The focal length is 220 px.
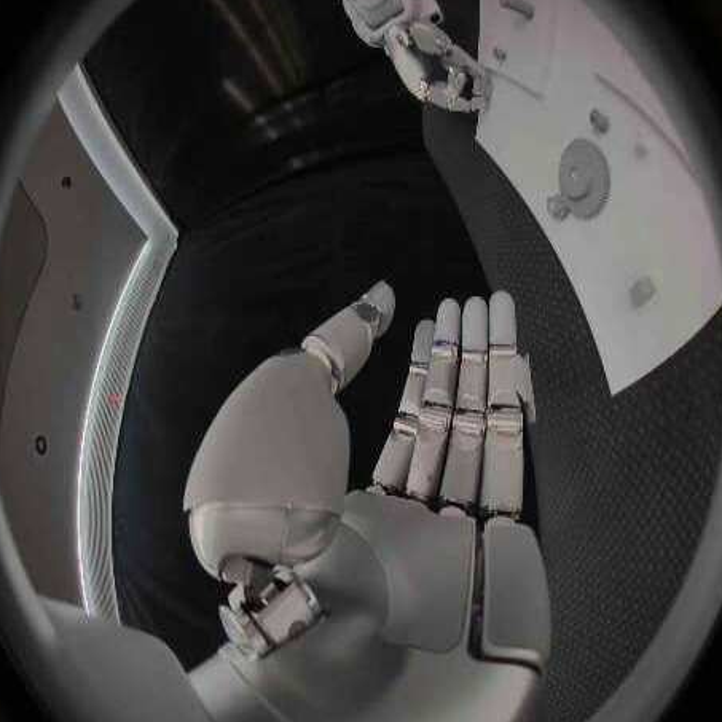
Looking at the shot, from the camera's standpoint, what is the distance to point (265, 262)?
92.0 centimetres

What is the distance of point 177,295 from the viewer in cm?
101.6

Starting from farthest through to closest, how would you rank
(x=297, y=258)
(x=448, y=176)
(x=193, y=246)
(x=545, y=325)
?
(x=193, y=246), (x=297, y=258), (x=448, y=176), (x=545, y=325)

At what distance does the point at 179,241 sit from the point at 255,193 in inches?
29.52

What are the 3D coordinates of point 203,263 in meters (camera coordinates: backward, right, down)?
(-1.066, -0.954, -0.479)

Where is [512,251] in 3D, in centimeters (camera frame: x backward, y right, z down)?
(-27.3, 23.4, -13.8)

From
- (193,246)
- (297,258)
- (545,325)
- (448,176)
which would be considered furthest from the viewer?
(193,246)

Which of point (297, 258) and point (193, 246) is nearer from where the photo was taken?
point (297, 258)

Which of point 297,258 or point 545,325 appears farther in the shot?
point 297,258

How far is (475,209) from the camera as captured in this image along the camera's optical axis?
368mm

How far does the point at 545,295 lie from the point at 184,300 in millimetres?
1472

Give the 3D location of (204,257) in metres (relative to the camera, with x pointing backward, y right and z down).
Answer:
(-1.089, -0.967, -0.522)

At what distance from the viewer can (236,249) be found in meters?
1.03

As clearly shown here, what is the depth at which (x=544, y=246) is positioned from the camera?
0.20 metres

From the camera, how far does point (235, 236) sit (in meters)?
1.09

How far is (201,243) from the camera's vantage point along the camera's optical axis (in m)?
1.18

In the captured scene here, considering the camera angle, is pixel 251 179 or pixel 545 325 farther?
pixel 251 179

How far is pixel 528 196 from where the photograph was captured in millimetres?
204

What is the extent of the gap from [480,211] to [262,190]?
4.778 feet

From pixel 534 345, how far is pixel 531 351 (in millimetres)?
14

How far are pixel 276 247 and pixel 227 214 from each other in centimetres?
73.4

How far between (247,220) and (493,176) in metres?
1.32

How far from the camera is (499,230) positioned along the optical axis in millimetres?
298
